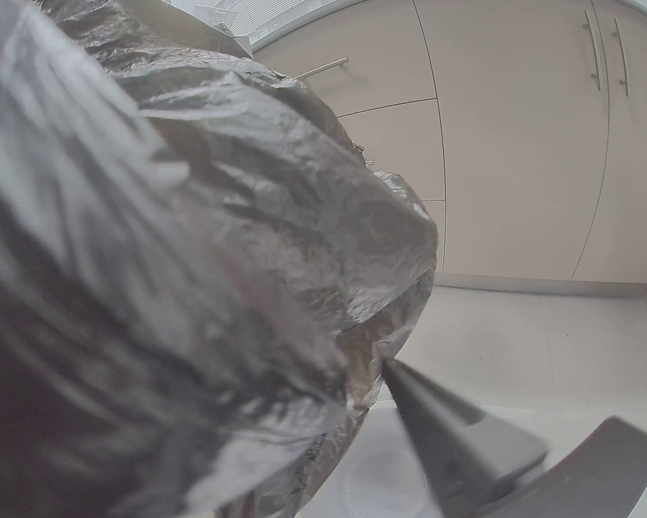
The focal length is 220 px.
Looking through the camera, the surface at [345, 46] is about 334mm away.
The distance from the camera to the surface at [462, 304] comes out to 625mm.
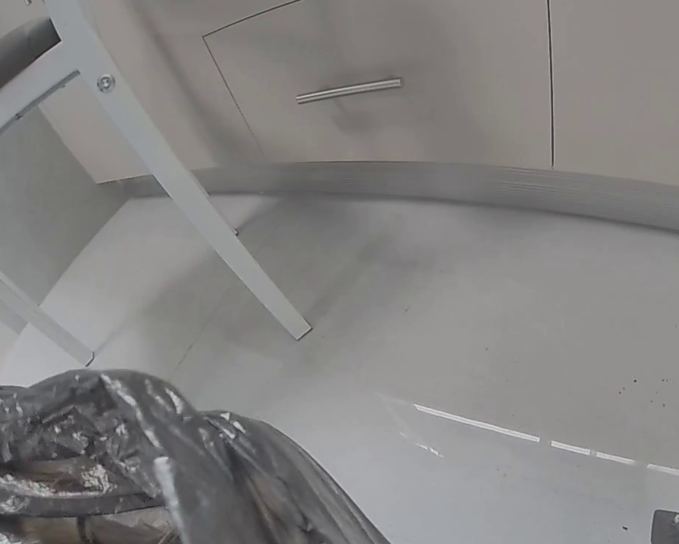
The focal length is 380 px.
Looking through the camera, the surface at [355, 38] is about 398mm away.
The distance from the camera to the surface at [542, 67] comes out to 305mm.
